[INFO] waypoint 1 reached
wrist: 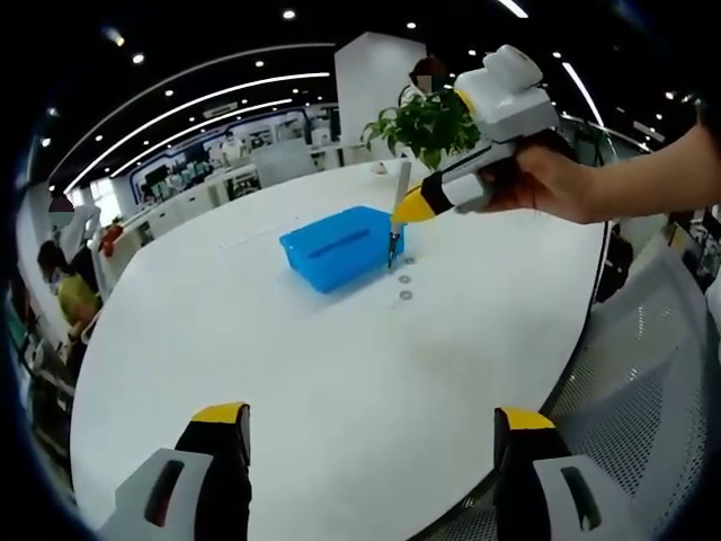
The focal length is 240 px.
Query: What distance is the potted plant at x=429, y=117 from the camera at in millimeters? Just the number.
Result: 515
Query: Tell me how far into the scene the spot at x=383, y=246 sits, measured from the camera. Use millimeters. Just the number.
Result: 339
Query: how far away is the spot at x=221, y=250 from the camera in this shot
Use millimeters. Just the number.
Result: 460
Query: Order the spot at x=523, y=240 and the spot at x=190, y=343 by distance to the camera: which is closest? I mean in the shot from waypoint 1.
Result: spot at x=190, y=343
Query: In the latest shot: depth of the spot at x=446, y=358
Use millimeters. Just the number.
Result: 217
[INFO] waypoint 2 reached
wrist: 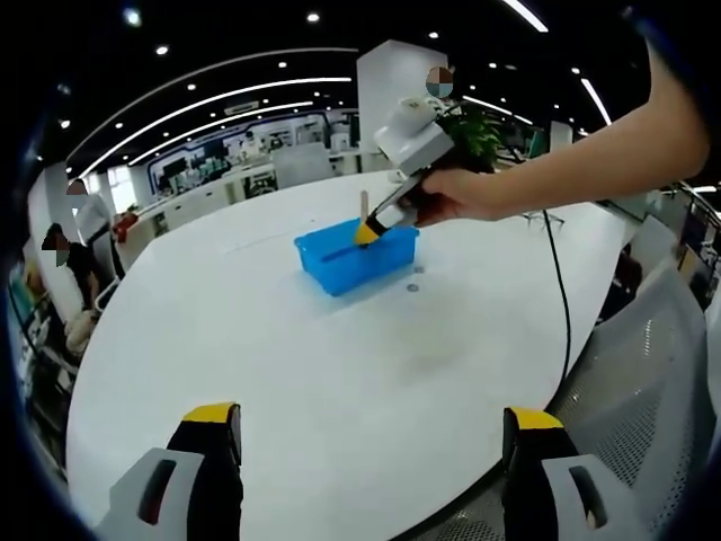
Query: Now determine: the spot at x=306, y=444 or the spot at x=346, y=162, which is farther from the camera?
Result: spot at x=346, y=162
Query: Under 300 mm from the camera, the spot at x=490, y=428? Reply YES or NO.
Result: YES.
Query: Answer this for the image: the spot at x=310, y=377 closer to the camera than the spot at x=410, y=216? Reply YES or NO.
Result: YES.
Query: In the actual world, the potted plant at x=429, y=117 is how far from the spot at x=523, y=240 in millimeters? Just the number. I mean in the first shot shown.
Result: 424
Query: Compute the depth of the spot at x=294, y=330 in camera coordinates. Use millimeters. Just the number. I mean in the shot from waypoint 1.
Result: 261
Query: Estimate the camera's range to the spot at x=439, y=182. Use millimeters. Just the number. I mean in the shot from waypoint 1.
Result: 178
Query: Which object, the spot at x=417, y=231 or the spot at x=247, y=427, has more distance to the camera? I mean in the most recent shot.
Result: spot at x=417, y=231
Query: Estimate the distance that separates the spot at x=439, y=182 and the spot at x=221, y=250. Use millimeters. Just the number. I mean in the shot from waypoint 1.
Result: 493
